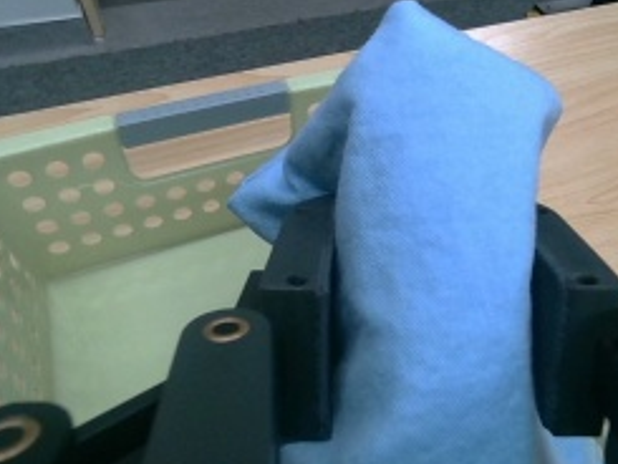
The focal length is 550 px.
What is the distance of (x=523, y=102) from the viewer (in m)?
0.086

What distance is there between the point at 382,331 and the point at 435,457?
18mm

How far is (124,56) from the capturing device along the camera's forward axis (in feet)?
4.584

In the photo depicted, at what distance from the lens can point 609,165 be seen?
1.125ft

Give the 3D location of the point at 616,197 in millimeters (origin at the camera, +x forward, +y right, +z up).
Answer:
(326, 193, 21)

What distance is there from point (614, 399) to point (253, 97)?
0.216m

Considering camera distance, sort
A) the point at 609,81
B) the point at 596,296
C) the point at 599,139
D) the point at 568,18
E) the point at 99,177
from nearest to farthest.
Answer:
the point at 596,296 → the point at 99,177 → the point at 599,139 → the point at 609,81 → the point at 568,18

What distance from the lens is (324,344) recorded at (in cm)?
7.6

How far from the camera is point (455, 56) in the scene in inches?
3.45

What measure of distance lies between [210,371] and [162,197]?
0.741 feet

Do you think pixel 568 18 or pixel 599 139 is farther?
pixel 568 18

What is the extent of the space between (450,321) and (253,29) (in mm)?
1509

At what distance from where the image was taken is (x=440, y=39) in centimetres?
8.9

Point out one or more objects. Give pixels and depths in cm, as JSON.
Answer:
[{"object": "bunched blue cloth", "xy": [442, 235], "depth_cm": 7.9}, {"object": "pale green perforated basket", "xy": [13, 235], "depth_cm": 26.0}]

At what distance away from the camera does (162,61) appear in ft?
4.537

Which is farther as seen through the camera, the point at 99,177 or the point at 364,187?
the point at 99,177

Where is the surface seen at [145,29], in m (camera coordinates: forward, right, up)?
(1.462, -0.428, 0.536)

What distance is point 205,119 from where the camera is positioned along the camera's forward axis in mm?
257
